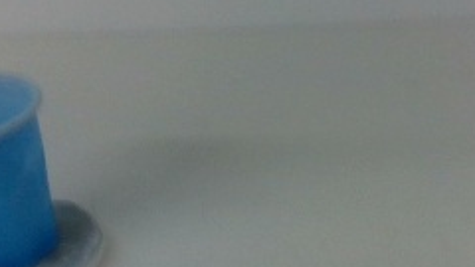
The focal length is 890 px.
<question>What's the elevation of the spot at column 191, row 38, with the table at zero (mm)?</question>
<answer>~0 millimeters</answer>
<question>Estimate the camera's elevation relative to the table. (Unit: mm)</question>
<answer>~234 millimeters</answer>
